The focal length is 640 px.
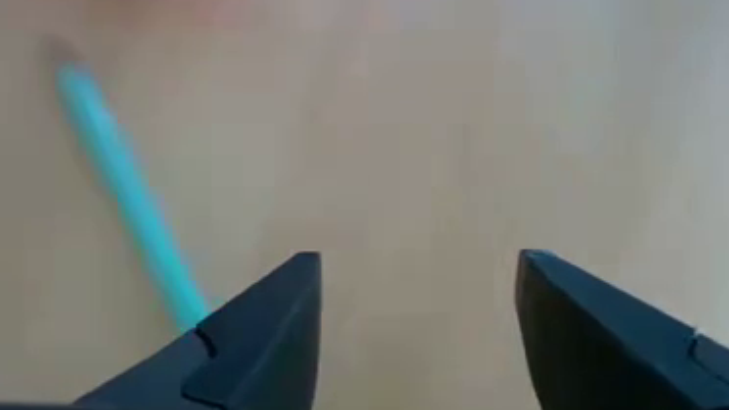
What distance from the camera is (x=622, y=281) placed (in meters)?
0.18

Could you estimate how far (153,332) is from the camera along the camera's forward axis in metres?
0.15

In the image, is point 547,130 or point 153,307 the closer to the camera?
point 153,307

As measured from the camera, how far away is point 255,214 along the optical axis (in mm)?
158

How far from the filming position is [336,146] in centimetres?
16.8

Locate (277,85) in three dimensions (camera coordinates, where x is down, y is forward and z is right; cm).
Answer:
(-3.2, 16.8, -2.3)

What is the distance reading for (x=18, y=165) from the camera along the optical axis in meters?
0.15

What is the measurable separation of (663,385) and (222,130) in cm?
12.2

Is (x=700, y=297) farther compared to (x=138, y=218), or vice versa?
(x=700, y=297)

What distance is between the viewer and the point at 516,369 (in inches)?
6.50

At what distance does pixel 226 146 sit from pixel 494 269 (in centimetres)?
7.7

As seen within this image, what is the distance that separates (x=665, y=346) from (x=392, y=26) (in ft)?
0.42

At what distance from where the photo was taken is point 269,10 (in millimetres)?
173

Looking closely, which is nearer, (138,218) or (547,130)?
(138,218)

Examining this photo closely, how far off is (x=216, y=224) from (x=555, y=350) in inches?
3.57

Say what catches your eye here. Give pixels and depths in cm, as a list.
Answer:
- pale green pencil [132,210]: 15.0 cm

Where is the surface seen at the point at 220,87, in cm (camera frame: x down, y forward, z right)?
(-3.1, 16.4, -3.8)

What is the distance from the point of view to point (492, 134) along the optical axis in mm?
180
